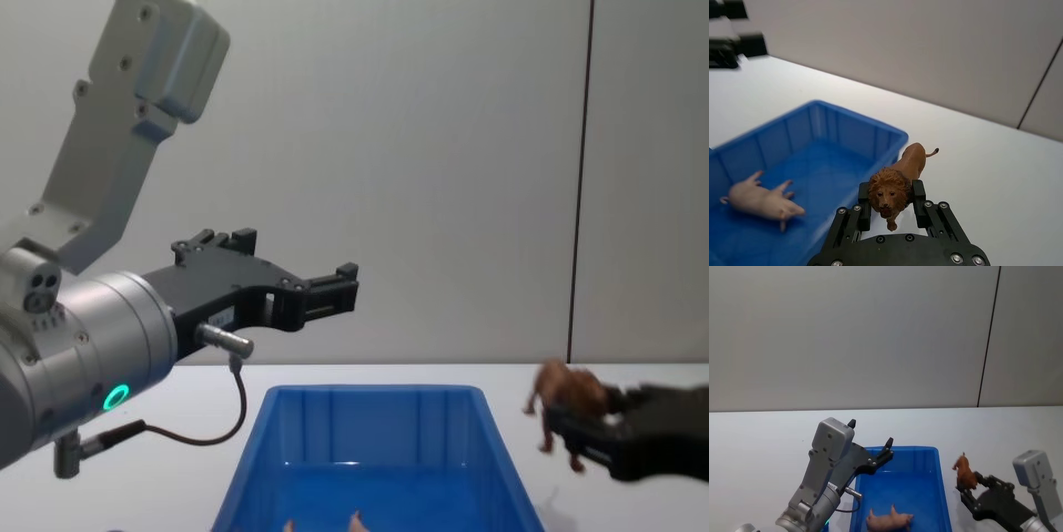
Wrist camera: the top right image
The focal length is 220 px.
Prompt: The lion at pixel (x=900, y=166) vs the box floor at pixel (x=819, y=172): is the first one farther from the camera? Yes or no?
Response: No.

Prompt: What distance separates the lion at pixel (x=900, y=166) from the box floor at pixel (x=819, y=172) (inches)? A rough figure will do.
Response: Close to 7 inches.

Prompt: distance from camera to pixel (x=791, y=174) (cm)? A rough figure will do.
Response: It's roughly 31 centimetres from the lens.

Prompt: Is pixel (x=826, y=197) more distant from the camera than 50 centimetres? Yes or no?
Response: No.

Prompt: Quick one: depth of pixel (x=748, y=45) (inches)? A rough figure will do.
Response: I'd estimate 7 inches.

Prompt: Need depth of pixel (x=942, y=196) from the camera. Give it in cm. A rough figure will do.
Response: Roughly 31 centimetres.

